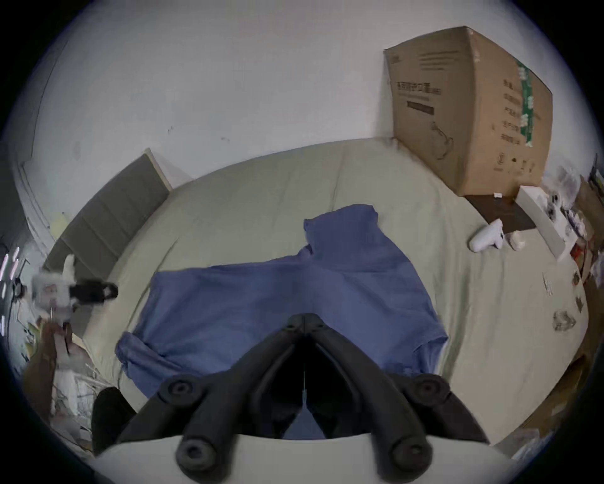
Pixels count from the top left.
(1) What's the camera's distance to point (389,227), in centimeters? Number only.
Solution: 36.1
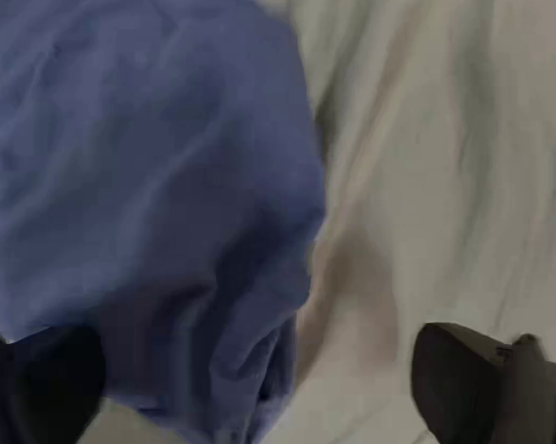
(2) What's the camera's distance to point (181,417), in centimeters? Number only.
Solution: 10.2
